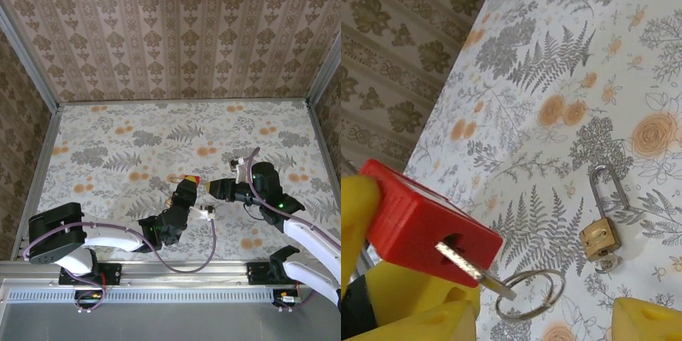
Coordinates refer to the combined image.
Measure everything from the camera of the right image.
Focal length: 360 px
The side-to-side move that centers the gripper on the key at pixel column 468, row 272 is 23 mm to the left.
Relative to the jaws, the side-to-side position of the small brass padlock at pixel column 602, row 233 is 51 mm to the right.
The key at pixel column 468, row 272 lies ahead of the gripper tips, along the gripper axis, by 18 mm.
